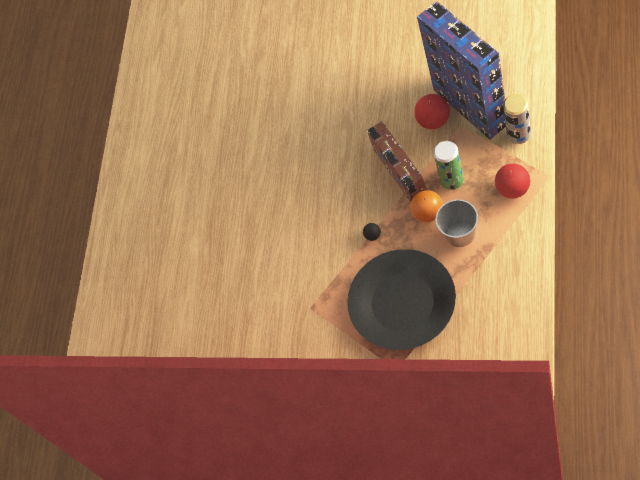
The distance between the lens and the can at (x=448, y=165) is 259 cm.
The distance between the lens and the box at (x=463, y=69) is 255 cm.
The distance between the lens and the spot at (x=487, y=134) is 272 cm.
The distance between the lens and the cup at (x=457, y=222) is 265 cm.
The distance between the lens and the spot at (x=248, y=323) is 266 cm.
The distance between the lens and the spot at (x=377, y=238) is 266 cm.
Of the spot at (x=561, y=170) and the spot at (x=414, y=275), the shallower in depth is the spot at (x=414, y=275).
The spot at (x=502, y=108) has a depth from the camera of 267 cm.
